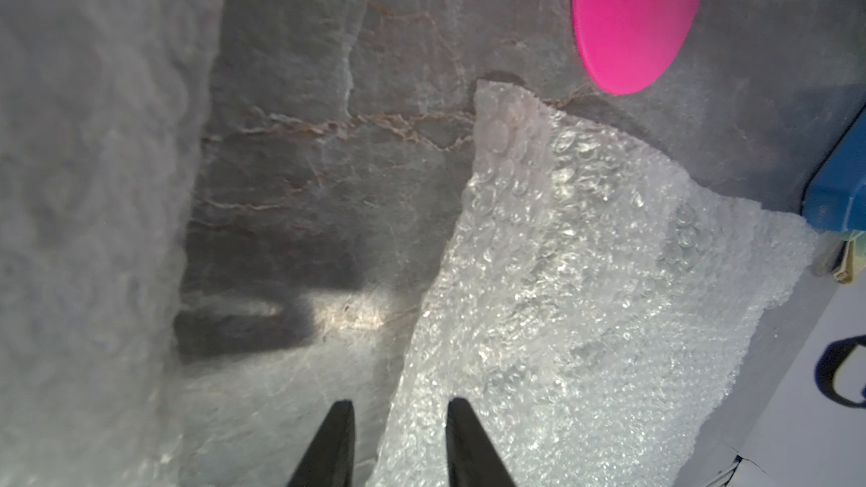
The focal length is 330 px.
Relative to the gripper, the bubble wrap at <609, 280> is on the right.
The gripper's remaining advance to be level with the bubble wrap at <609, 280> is 8 centimetres.
